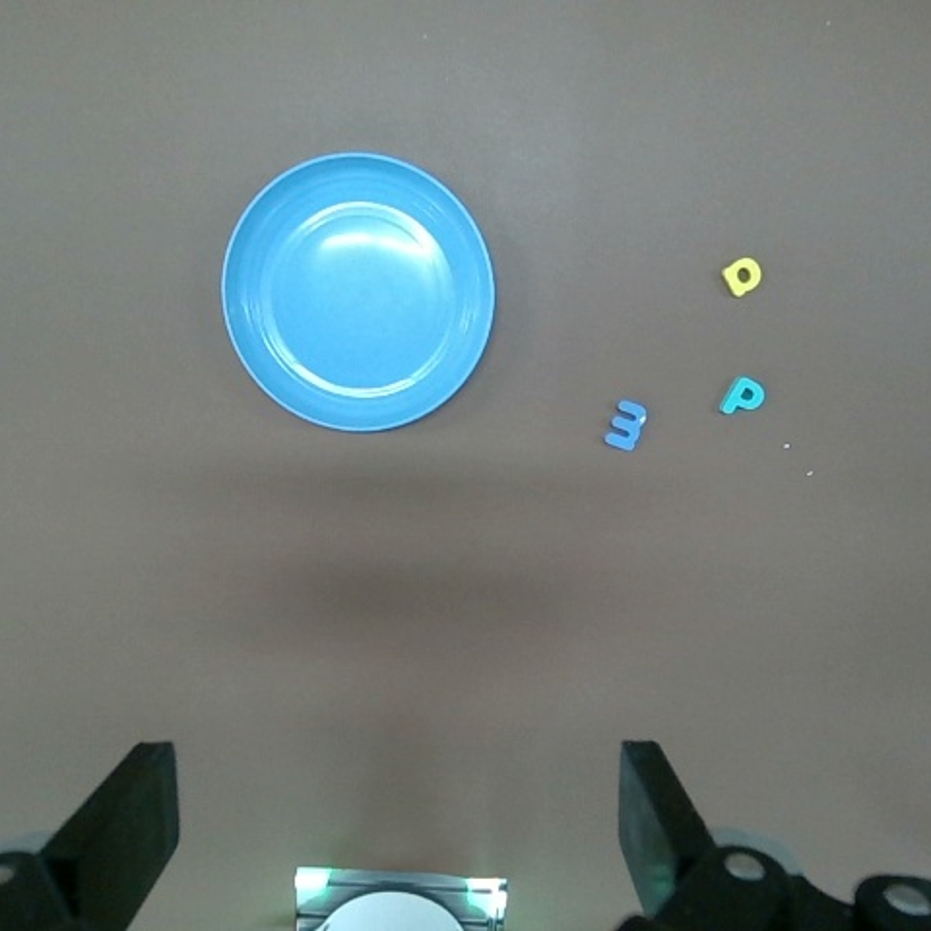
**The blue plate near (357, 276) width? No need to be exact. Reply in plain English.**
Around 197 millimeters across.

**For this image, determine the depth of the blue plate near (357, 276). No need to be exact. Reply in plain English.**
Estimated at 562 millimeters.

